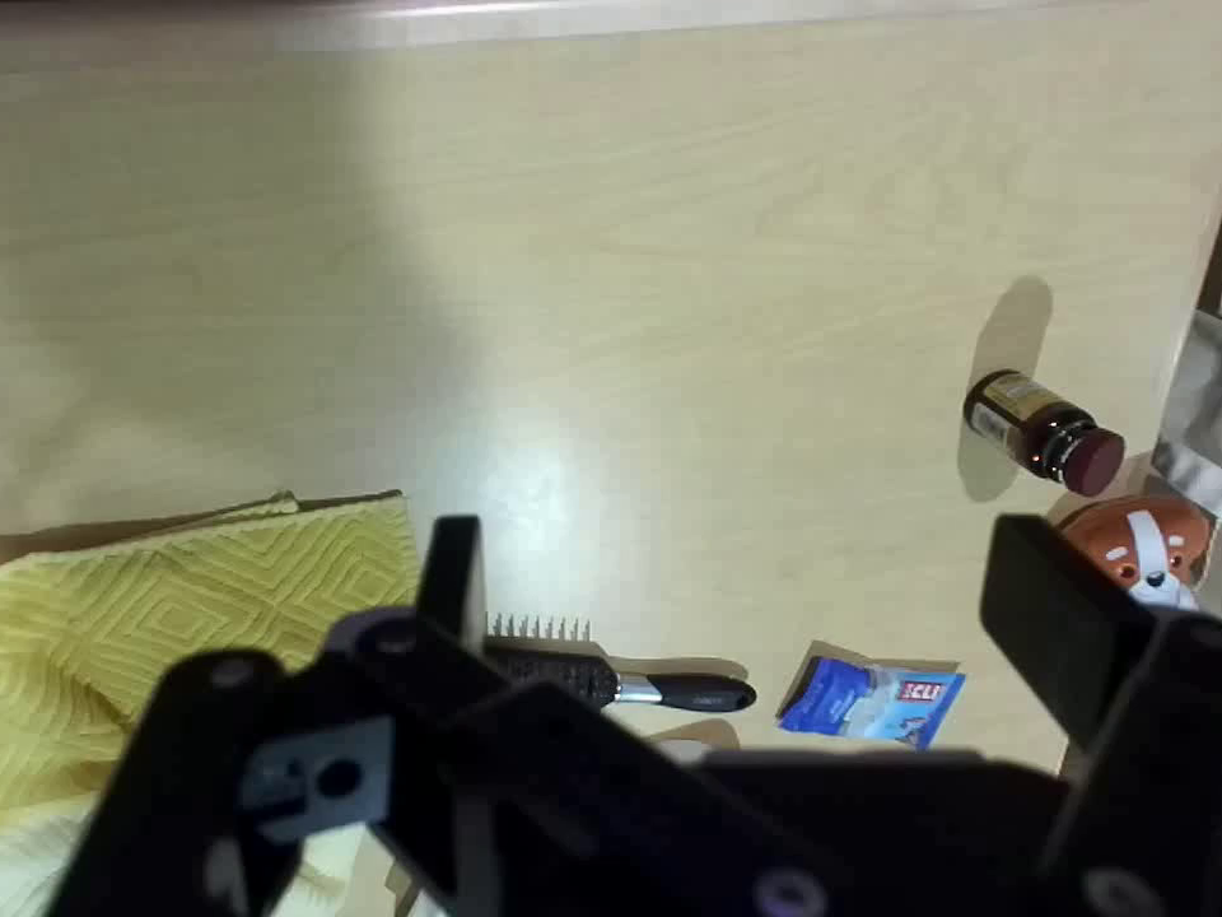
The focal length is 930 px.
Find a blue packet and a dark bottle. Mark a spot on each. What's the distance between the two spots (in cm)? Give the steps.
Blue packet: pixel (872, 702), depth: about 69.2 cm
Dark bottle: pixel (1025, 418), depth: about 56.0 cm
Difference across the image: about 21.0 cm
Depth difference = 69.2 - 56.0 = 13.2 cm
Straight-line distance = sqrt(difference across the image^2 + depth difference^2) = sqrt(21.0^2 + 13.2^2) = 24.8 cm
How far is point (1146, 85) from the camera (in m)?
0.535
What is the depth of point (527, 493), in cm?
56.7
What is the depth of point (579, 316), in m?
0.520
